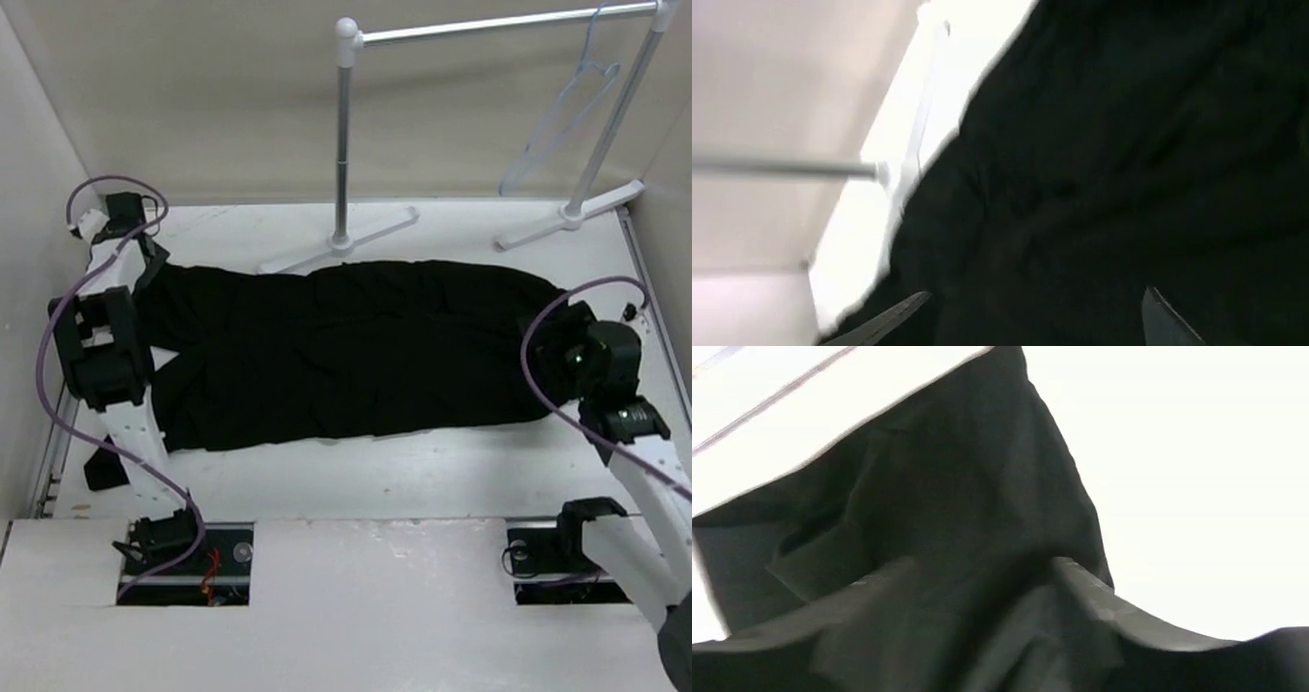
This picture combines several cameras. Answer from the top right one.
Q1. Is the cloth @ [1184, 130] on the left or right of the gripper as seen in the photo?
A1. Right.

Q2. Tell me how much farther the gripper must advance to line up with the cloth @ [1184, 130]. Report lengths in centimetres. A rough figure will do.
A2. Approx. 12 cm.

